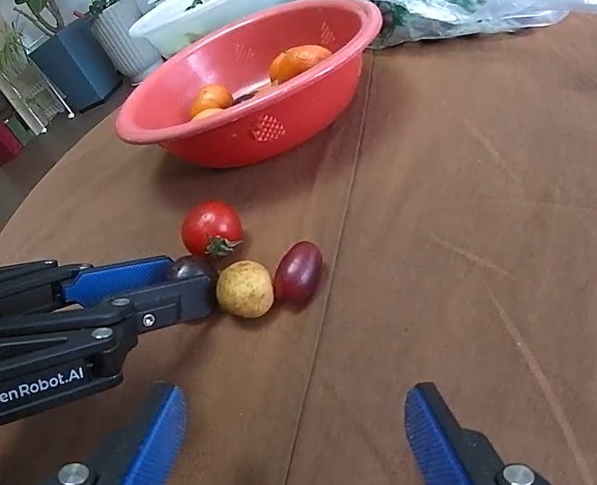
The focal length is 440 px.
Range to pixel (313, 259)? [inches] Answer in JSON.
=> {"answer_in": 7.2}
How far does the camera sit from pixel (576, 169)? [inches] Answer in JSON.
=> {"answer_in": 7.0}
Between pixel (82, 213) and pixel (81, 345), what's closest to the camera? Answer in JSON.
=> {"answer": "pixel (81, 345)"}
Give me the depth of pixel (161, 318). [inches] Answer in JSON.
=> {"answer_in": 6.6}
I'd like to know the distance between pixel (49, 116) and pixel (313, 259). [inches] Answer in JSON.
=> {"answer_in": 122.1}
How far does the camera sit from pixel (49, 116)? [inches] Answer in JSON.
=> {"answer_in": 101.5}
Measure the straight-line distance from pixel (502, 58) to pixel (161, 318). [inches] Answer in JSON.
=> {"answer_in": 11.0}
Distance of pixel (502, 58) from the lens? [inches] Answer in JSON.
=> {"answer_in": 10.5}
